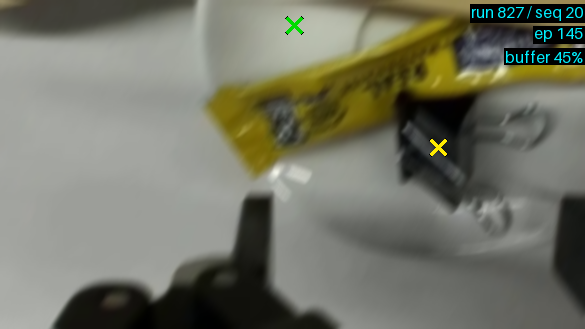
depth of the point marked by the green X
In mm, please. 175 millimetres
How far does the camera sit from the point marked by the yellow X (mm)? 172 millimetres
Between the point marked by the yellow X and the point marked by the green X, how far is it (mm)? 50 millimetres
